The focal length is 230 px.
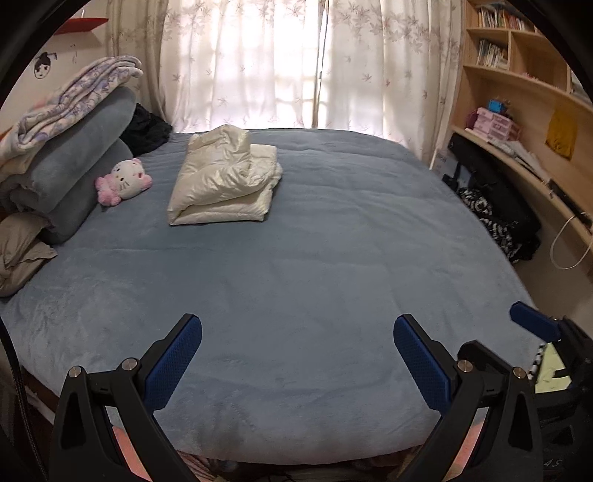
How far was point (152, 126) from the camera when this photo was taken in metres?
1.124

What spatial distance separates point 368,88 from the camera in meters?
1.183

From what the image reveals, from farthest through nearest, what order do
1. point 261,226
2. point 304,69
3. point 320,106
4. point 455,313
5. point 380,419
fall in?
point 320,106 > point 304,69 > point 261,226 > point 455,313 > point 380,419

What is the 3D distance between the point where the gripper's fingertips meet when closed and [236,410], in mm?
224

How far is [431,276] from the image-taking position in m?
0.433

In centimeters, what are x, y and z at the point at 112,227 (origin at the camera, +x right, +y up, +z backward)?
(-52.3, 6.9, -50.2)

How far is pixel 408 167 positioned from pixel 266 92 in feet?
3.532

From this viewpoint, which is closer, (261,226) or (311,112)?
(261,226)

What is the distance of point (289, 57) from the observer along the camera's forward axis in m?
1.099

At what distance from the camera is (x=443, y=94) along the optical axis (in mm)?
1025

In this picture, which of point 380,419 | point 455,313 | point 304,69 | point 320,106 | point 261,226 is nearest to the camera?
point 380,419

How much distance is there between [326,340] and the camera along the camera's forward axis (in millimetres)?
333

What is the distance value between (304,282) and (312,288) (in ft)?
0.067

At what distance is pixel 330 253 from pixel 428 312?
0.233 meters

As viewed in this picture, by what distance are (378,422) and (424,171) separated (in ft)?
3.303

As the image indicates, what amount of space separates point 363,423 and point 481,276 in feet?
1.517

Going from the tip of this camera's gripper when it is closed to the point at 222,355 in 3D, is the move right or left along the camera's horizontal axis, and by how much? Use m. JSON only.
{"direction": "left", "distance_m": 0.107}

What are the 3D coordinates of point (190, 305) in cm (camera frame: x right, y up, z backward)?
(-18.1, -9.4, -36.3)

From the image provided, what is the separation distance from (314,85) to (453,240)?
4.371 feet

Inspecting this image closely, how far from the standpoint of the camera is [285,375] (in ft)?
0.950

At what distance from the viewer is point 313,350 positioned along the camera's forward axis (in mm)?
320

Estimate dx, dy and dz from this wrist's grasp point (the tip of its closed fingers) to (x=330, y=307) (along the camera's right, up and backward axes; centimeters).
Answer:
(6.1, -6.0, -24.6)

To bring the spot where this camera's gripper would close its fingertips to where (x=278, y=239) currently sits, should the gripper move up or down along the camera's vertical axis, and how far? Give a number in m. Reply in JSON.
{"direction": "up", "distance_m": 0.061}

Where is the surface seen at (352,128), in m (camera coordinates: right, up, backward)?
(0.400, 0.847, -1.388)

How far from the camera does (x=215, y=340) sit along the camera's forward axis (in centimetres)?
32.1

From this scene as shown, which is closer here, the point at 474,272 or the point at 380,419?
the point at 380,419
